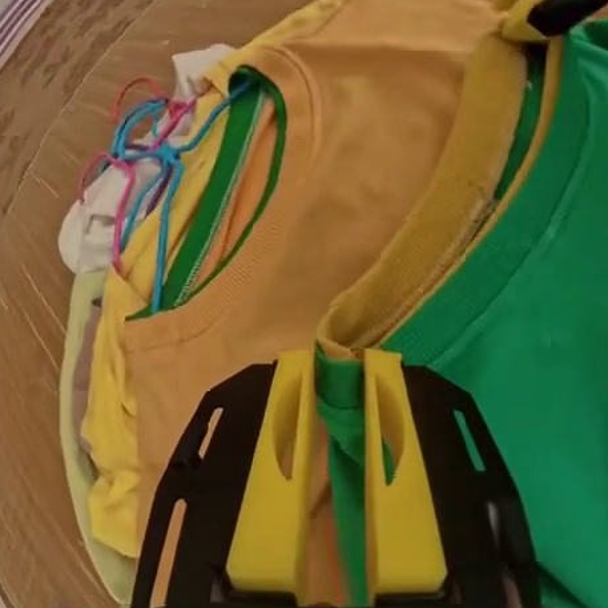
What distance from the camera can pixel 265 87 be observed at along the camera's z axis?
0.27 m

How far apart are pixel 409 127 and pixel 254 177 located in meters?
0.11

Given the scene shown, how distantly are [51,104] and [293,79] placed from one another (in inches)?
24.05

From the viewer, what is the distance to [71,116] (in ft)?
1.68

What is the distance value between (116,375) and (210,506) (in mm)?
216

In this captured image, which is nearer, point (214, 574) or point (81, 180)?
point (214, 574)

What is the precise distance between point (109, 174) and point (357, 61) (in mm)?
245

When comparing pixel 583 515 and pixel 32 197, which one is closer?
pixel 583 515

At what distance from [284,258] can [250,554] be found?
0.605 ft

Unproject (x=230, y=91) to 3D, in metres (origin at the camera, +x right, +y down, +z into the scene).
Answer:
(-0.063, -0.176, 0.284)

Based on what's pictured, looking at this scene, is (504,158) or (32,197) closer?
(504,158)

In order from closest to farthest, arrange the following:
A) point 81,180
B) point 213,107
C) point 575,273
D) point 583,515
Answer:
point 583,515 → point 575,273 → point 213,107 → point 81,180

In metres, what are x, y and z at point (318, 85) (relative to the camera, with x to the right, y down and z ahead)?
(0.007, -0.158, 0.249)

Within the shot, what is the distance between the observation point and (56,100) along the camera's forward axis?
57.0 centimetres

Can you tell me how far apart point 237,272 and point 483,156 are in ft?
0.52

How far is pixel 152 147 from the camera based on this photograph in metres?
0.32

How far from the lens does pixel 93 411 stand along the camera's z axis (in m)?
0.25

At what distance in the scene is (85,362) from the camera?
0.954 feet

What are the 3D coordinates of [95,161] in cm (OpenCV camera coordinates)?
(-26.9, -18.8, 43.1)

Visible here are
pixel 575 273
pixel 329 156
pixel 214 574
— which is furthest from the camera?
pixel 329 156

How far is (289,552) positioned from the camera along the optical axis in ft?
0.20

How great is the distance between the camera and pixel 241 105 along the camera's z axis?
27.8 cm

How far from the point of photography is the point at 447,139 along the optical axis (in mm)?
204
